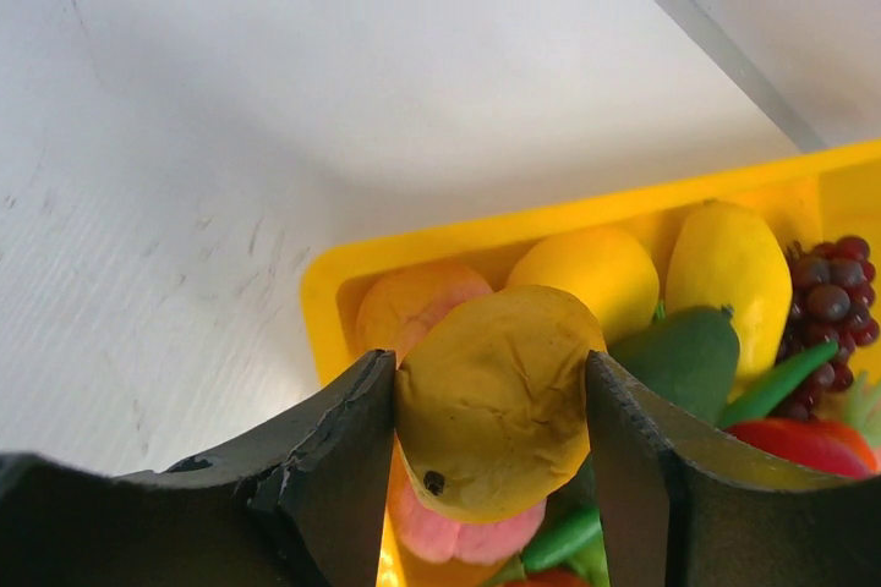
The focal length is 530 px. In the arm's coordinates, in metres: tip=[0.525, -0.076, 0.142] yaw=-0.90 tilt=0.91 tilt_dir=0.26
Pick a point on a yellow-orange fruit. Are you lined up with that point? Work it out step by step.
Yellow-orange fruit: pixel (493, 391)
Where the gripper would land if lowered vertically: (486, 369)
Offset right in the image ≈ -0.008 m
Offset up in the image ≈ -0.001 m
Image right, in the arm's axes = (cos(yaw), sin(yaw)) = (cos(-0.90), sin(-0.90)) = (0.622, -0.783)
Image up, in the arm's axes = (-sin(yaw), cos(yaw)) = (0.783, 0.622)
Move = offset right · image right + offset up · image up = -0.008 · (0.622, -0.783) + (-0.001) · (0.783, 0.622) = (-0.006, 0.006) m
Goal = tip + move = (0.525, -0.076) + (-0.006, 0.006) = (0.519, -0.070) m
Distance to move = √((-0.006)² + 0.006²) = 0.008 m
Lined up (within 0.02 m)? 0.008 < 0.02, so yes
